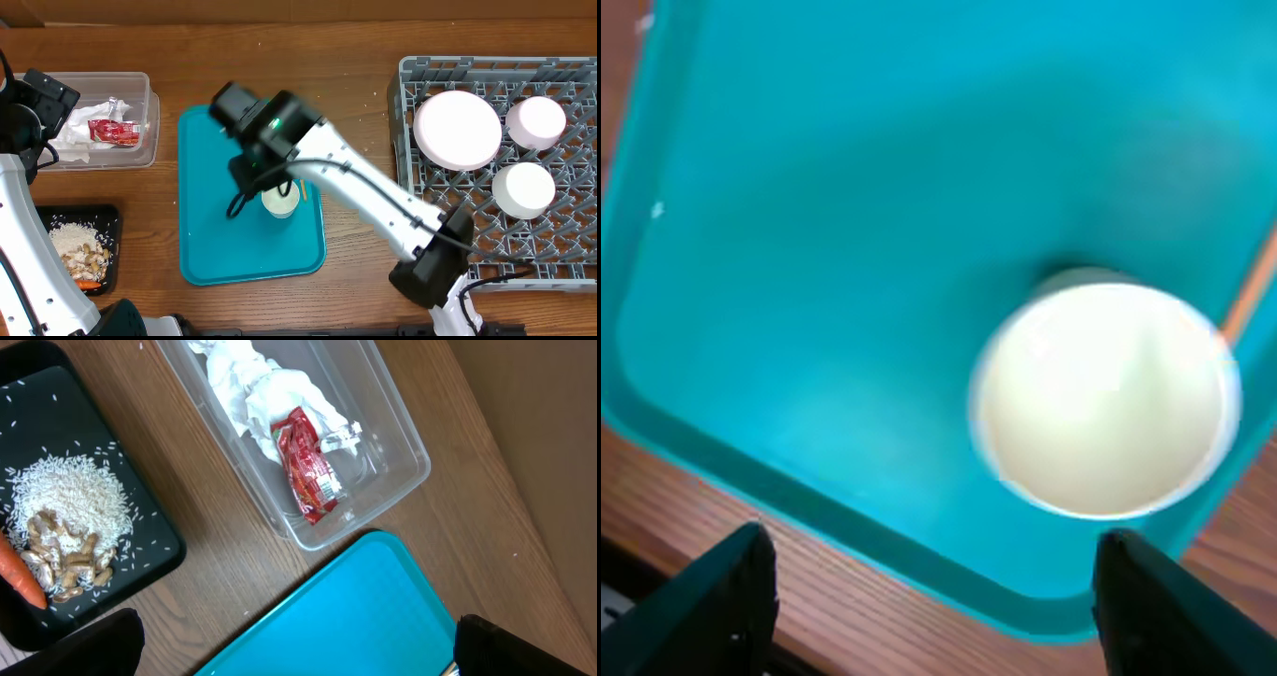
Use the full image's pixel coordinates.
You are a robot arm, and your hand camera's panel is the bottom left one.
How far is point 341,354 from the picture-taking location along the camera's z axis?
0.415 meters

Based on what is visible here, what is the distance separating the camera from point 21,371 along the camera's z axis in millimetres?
348

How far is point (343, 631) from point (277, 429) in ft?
0.926

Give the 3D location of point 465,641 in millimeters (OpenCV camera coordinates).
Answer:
(47, 37, 90)

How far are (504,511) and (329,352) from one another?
0.381 m

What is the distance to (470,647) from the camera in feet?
0.286

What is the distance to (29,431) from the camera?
1.156 feet

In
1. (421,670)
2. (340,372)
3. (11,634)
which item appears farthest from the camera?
(421,670)

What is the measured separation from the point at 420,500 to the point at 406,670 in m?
0.252

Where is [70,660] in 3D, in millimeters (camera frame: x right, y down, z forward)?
(-47, 31, 67)

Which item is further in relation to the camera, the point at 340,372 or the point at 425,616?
the point at 425,616

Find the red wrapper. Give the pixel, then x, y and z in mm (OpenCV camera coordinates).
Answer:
[308, 469], at (11, -45, 391)

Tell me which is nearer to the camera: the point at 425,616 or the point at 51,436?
the point at 51,436

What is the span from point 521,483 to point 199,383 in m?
0.518

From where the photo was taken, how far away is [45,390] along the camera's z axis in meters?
0.357

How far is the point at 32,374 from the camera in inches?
13.93

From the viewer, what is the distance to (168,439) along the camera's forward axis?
394mm

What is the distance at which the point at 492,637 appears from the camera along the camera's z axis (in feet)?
0.256
